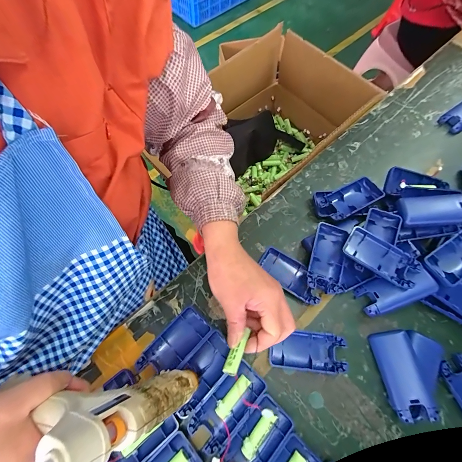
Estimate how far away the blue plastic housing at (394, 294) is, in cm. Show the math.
Edges: (363, 310), (436, 282)
Physical size ≈ 9.9 cm
Apparent size = √((436 - 363)² + (310 - 282)²) = 78 px
Focal length ≈ 260 px
Depth = focal length × physical size / apparent size = 260 × 9.9 / 78 = 33.0 cm
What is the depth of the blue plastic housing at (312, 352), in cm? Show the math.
Edges: (268, 355), (347, 363)
Physical size ≈ 9.7 cm
Apparent size = √((347 - 268)² + (363 - 355)²) = 79 px
Depth = focal length × physical size / apparent size = 260 × 9.7 / 79 = 31.9 cm
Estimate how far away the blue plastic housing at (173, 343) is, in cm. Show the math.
Edges: (197, 310), (138, 371)
Physical size ≈ 10.4 cm
Apparent size = √((197 - 138)² + (371 - 310)²) = 85 px
Depth = focal length × physical size / apparent size = 260 × 10.4 / 85 = 31.8 cm
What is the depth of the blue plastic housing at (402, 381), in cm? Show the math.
Edges: (405, 330), (405, 422)
Physical size ≈ 10.8 cm
Apparent size = 422 - 330 = 92 px
Depth = focal length × physical size / apparent size = 260 × 10.8 / 92 = 30.5 cm
